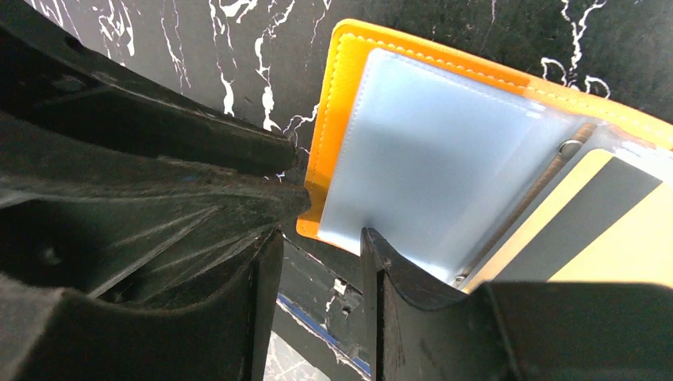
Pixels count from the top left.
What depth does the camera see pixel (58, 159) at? Approximately 76 mm.
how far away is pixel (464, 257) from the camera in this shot Approximately 136 mm.
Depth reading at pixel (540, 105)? Approximately 97 mm.
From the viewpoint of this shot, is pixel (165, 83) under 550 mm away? Yes.
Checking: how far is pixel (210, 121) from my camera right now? Approximately 123 mm.
